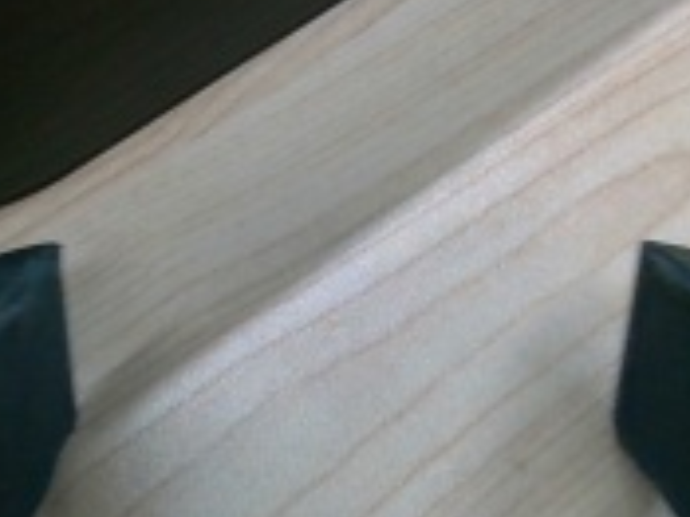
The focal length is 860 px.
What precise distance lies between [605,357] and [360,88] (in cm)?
4.9

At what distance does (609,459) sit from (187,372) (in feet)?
0.162

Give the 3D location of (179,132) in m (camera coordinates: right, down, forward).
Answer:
(-0.023, -0.017, 0.119)

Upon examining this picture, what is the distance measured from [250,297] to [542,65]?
0.056 m

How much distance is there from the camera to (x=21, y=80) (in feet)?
0.333

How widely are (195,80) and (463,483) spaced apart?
66 millimetres

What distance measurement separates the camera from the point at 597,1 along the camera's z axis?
13.3 cm

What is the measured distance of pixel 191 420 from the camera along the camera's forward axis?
99 mm

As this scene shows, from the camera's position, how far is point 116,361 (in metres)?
0.101

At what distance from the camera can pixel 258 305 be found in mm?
107

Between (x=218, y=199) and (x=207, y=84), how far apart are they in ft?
0.066

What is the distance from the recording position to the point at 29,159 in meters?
0.110

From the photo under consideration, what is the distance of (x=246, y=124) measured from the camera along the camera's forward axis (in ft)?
0.386

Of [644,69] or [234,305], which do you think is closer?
[234,305]

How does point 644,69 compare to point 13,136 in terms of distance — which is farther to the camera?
point 644,69

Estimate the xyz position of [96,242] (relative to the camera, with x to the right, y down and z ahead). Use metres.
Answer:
(-0.032, -0.002, 0.110)

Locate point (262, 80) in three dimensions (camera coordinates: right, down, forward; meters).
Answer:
(-0.012, -0.025, 0.124)

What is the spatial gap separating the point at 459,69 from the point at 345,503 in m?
0.065

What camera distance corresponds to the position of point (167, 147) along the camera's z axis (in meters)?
0.117

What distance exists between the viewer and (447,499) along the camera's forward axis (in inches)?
3.82
